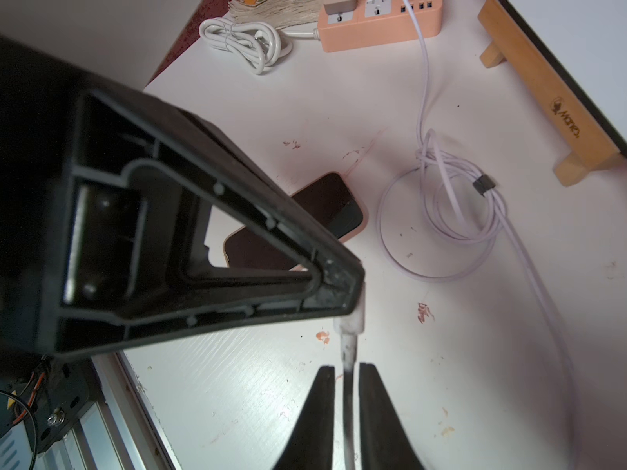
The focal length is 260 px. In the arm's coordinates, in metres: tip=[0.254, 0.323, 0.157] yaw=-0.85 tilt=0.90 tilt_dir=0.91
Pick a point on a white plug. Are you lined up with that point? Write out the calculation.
White plug: pixel (352, 320)
Going straight down, the gripper lands at: (382, 367)
Offset right in the image: about 0.005 m (measured in the arm's xy plane; from this camera angle, the point appears left of the landing spot)
Offset up in the image: about 0.018 m
Image right, in the arm's axes = (cos(yaw), sin(yaw)) = (cos(-0.85), sin(-0.85)) = (0.660, -0.751)
Image up, in the arm's axes = (-sin(yaw), cos(yaw)) = (0.751, 0.660)
Move = offset right * image right + offset up * image up = 0.005 * (0.660, -0.751) + 0.018 * (0.751, 0.660) = (0.017, 0.008) m
New position = tip + move = (0.254, 0.323) + (0.017, 0.008) = (0.271, 0.331) m
Distance to move = sqrt(0.017^2 + 0.008^2) = 0.019 m
Lined up (within 0.02 m)? 0.019 < 0.02, so yes
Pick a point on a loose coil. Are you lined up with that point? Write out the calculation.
Loose coil: pixel (431, 277)
Going straight down, the gripper lands at: (382, 367)
Offset right in the image: about 0.048 m
Offset up in the image: about 0.070 m
Image right, in the arm's axes = (cos(yaw), sin(yaw)) = (cos(-0.85), sin(-0.85)) = (0.660, -0.751)
Image up, in the arm's axes = (-sin(yaw), cos(yaw)) = (0.751, 0.660)
Move = offset right * image right + offset up * image up = 0.048 * (0.660, -0.751) + 0.070 * (0.751, 0.660) = (0.084, 0.010) m
New position = tip + move = (0.254, 0.323) + (0.084, 0.010) = (0.338, 0.333) m
Distance to move = sqrt(0.084^2 + 0.010^2) = 0.085 m
Lined up (within 0.02 m)? 0.085 >= 0.02, so no
